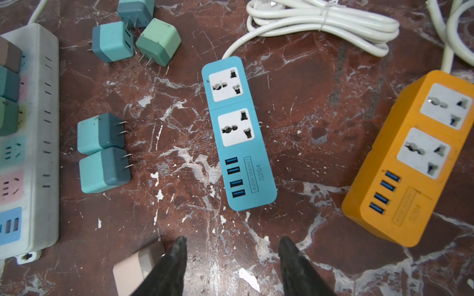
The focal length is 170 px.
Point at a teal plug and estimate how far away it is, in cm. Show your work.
Pixel: (104, 169)
Edges: (99, 151), (111, 188)
Span in the image = sqrt((111 - 99)^2 + (188 - 151)^2) = 39 px
Real span: about 4.4 cm
Depth = focal length * real span / span in the image = 170 * 4.4 / 39 = 19.2 cm
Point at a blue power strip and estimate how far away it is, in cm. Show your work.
Pixel: (249, 182)
Edges: (219, 60), (255, 206)
Span in the image = sqrt((255 - 219)^2 + (206 - 60)^2) = 150 px
Real span: about 15.8 cm
Depth = focal length * real span / span in the image = 170 * 15.8 / 150 = 17.9 cm
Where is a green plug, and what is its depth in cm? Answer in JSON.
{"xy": [158, 41], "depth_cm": 21.9}
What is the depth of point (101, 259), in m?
0.200
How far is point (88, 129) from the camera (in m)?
0.206
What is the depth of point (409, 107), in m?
0.163
